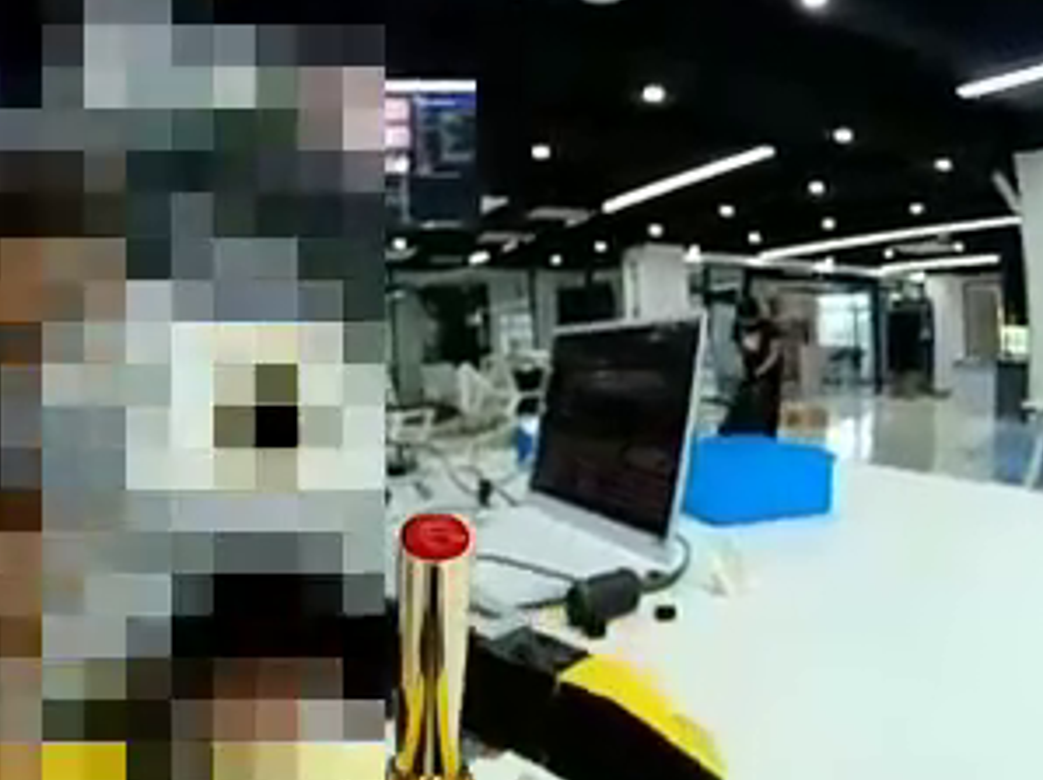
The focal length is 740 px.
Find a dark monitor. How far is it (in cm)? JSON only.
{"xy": [621, 386], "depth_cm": 79.9}
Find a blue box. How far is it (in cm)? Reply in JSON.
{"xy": [743, 480], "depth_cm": 93.1}
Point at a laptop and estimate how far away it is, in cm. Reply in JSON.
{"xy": [596, 508], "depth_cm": 80.0}
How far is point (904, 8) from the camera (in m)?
2.650
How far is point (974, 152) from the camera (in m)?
4.106
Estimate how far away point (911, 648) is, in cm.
47.6
